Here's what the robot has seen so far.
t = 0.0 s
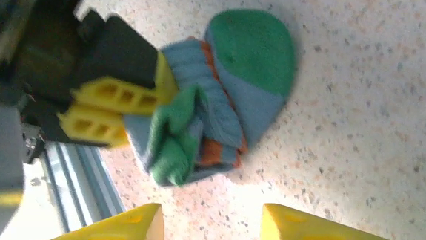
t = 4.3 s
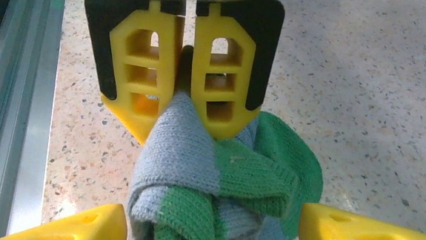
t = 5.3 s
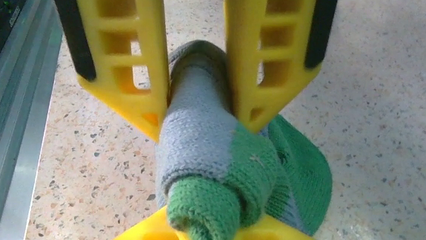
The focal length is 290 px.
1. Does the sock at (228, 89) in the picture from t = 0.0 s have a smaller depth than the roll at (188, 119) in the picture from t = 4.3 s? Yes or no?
no
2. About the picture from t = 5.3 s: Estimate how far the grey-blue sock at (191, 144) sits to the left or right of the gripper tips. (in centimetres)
0.5 centimetres to the left
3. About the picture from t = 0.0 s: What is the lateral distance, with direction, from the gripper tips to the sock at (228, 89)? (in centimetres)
1.1 centimetres to the right
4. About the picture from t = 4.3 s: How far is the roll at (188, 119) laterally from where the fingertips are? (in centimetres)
0.8 centimetres to the left
